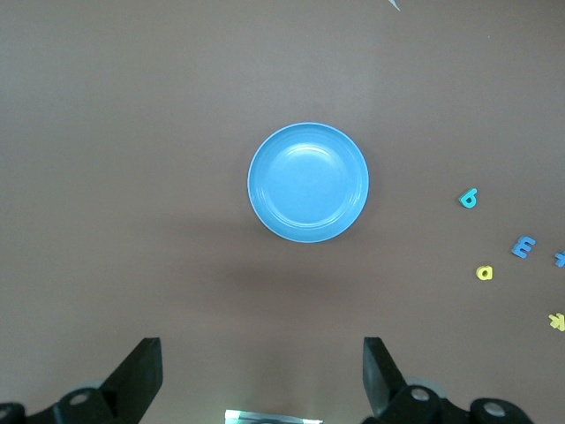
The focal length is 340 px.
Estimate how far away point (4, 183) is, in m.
0.588
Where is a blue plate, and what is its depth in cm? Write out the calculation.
Position in the image: (309, 174)
Edges: (248, 182), (368, 182)
Size in the image = 368 - 248 = 120 px
True size ≈ 19.6 cm
Depth = focal length * true size / size in the image = 340 * 19.6 / 120 = 55.5 cm
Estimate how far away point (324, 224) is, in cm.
58.2
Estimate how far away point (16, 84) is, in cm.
55.8
